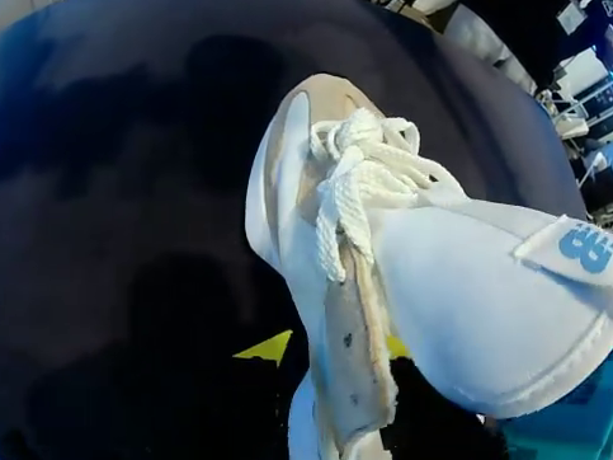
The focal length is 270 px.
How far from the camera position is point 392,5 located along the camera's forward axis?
5.192 ft

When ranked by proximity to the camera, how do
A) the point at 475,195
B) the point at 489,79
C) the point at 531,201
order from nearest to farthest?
the point at 475,195, the point at 531,201, the point at 489,79

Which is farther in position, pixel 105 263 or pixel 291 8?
pixel 291 8

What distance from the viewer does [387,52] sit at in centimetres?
27.9

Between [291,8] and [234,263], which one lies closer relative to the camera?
[234,263]

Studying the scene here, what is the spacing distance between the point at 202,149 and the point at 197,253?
7.4 centimetres

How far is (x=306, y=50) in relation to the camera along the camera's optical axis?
0.24m

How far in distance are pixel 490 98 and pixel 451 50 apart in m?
0.12

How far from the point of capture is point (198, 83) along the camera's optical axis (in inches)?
7.46

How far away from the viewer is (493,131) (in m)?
0.31

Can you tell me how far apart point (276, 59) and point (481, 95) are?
344 mm

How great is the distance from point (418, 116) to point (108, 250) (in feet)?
1.01

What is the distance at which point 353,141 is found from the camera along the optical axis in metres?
0.09

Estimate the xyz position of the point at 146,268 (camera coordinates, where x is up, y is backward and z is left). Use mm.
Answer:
(-24, -145, 100)

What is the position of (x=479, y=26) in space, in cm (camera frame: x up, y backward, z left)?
(61.2, -49.5, -49.2)

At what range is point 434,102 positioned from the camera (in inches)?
10.86

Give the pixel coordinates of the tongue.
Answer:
(499, 287)

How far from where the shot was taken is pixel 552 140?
0.45 m
